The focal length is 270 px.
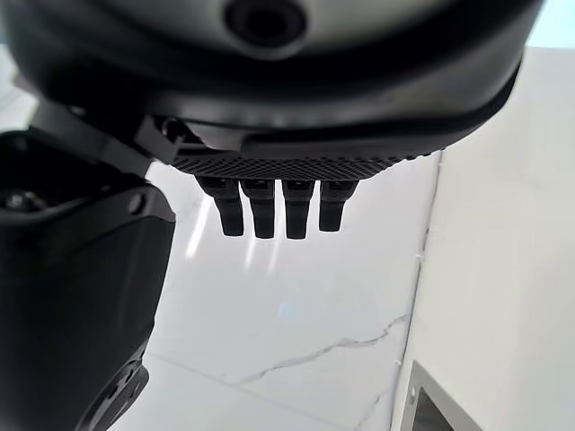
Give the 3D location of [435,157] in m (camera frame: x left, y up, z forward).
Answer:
(-0.279, 0.129, 0.506)

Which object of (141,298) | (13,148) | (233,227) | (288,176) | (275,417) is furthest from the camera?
(275,417)

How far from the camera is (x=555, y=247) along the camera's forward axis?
0.241 m

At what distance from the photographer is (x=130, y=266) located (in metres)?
0.062

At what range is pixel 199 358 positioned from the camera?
0.500m

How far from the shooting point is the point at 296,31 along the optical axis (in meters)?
0.043

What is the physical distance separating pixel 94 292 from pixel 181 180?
51.7 cm

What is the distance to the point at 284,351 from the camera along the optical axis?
1.606 feet

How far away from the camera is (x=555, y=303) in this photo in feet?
0.750

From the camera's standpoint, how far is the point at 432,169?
501 millimetres

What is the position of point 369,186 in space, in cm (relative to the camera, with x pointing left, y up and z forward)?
(-15.7, 7.5, 50.7)

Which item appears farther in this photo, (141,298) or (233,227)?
(233,227)

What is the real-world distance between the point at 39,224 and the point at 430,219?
1.769 feet

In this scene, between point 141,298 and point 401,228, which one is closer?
point 141,298

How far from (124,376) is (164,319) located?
1.621 feet

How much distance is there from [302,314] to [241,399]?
0.601ft

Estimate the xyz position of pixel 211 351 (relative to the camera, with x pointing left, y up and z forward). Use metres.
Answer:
(0.137, -0.231, 0.500)

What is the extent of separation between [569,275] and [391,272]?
27.8cm

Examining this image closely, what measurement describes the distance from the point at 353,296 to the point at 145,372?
1.451 feet

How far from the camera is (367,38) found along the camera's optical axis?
44 mm

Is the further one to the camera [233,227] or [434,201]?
[434,201]

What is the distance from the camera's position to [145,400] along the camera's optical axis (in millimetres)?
497

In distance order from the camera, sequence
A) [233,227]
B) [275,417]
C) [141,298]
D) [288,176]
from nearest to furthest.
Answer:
1. [141,298]
2. [288,176]
3. [233,227]
4. [275,417]
